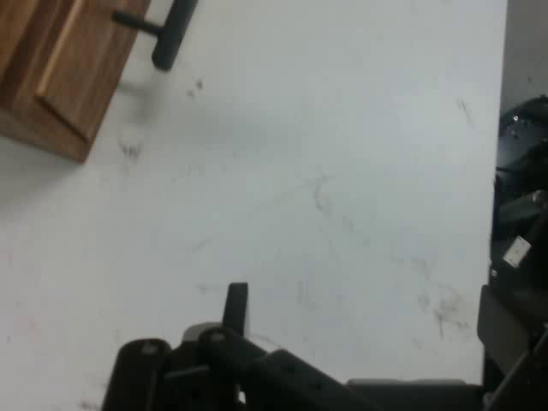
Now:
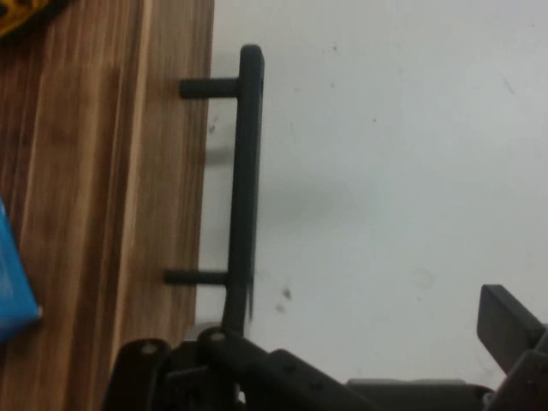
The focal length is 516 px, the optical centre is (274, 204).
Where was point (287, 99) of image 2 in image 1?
out of view
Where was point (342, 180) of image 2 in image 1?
[265, 21]
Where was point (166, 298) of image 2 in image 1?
[105, 34]
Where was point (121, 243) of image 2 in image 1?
out of view
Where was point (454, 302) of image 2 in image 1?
[314, 128]
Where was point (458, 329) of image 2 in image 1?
[311, 145]
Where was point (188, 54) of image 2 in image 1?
out of view
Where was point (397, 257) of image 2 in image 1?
[286, 86]
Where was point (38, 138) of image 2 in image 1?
out of view
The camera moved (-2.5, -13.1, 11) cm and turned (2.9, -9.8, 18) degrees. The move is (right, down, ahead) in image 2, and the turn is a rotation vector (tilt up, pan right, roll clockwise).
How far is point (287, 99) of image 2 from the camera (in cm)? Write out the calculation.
Same point in image 1: out of view, so can't triangulate
Depth by eye ≈ 40.7 cm
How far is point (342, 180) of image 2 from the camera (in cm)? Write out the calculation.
Same point in image 1: (265, 21)
Lens distortion: small
Without the rotation = (265, 21) rotated by (-2.9, 9.8, -18) degrees = (300, 47)
Disparity in y = 47 − 180 = -133 px
Pixels from centre = 47 − 204 = -157 px
Depth = (focal length × move down − pixels from centre × move ahead) ÷ disparity = (516 × (-13.1) − (-157) × 11) ÷ (-133) = (-6759.6 − (-1727)) ÷ (-133) = -5032.6 ÷ (-133) = 37.8 cm
